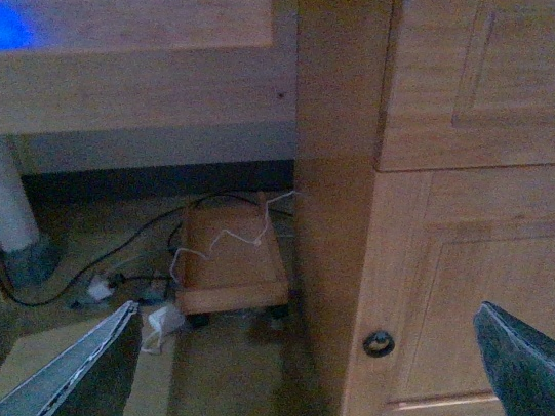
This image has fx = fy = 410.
1. Need the camera-distance difference: pixel (15, 207) minus pixel (359, 102). Measure in cm.
Around 62 centimeters.
2. I'd like the distance from the camera to pixel (552, 55). Measure in cm.
Around 37 centimeters.
3. ok so pixel (7, 328) and pixel (408, 332), which one is further away from the camera in this shot
Pixel (7, 328).
